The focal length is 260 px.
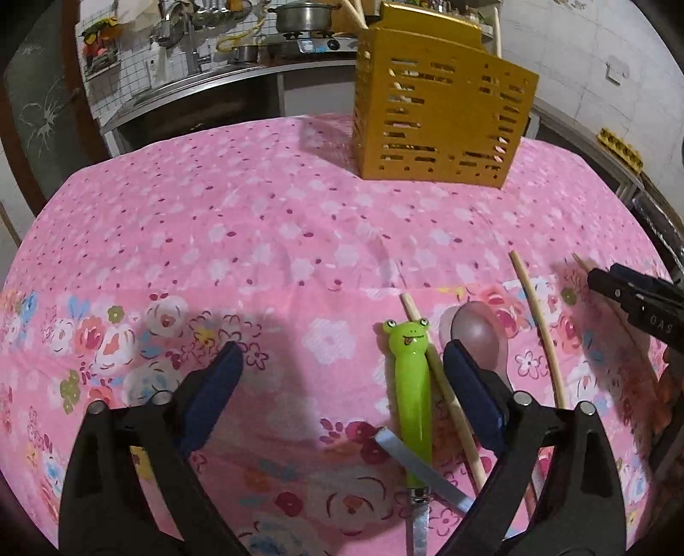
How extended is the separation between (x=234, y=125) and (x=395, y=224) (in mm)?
275

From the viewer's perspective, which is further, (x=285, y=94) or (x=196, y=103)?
(x=285, y=94)

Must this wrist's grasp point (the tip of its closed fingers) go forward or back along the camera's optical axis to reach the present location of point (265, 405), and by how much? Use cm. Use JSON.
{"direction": "back", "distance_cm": 2.5}

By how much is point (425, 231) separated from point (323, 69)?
970 mm

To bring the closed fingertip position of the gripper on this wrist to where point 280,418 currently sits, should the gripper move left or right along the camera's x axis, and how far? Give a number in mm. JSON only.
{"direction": "left", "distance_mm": 27}

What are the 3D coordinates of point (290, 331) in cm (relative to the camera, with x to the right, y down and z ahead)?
(-2.6, 3.0, 12.9)

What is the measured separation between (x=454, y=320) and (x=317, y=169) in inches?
6.72

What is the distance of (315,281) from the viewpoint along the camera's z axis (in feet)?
0.489

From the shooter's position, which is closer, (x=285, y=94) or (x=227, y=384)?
(x=227, y=384)

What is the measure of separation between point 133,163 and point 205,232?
24.3 centimetres

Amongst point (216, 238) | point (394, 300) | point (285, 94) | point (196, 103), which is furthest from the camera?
point (285, 94)

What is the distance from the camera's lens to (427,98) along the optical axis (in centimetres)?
16.1

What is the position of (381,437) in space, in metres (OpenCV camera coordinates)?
(0.016, 0.065, 0.089)

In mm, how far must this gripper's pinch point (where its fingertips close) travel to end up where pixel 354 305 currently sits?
21

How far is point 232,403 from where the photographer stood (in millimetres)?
105

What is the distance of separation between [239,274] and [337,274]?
0.192 ft

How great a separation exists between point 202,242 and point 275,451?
0.139 metres

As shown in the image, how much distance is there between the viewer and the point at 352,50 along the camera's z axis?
78.2 centimetres

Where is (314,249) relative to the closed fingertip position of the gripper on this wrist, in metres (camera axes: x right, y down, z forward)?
(-0.017, -0.049, 0.033)

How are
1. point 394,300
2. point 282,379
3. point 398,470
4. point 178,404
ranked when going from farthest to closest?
1. point 394,300
2. point 282,379
3. point 398,470
4. point 178,404

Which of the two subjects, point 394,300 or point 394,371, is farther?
point 394,300

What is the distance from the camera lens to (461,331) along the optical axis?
12.2cm

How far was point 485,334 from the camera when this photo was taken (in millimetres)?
121

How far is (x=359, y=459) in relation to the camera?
92 mm

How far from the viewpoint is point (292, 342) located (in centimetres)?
12.6

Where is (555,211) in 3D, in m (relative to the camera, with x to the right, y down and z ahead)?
(0.230, -0.065, 0.210)

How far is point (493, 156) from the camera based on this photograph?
0.201 meters
